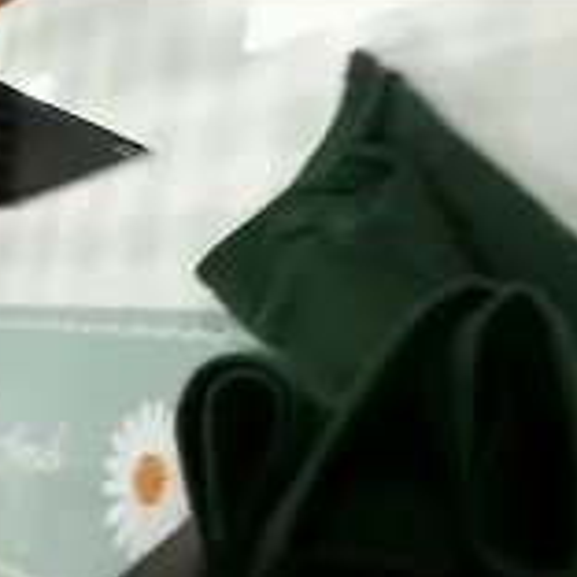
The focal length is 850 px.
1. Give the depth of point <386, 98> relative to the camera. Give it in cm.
approx. 53.3cm
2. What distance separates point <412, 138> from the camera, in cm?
approx. 52.2cm
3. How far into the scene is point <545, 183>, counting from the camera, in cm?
approx. 45.6cm
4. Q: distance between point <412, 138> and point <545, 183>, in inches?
approx. 3.8in
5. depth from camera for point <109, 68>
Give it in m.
approx. 0.790m
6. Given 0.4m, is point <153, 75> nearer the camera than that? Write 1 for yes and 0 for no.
0
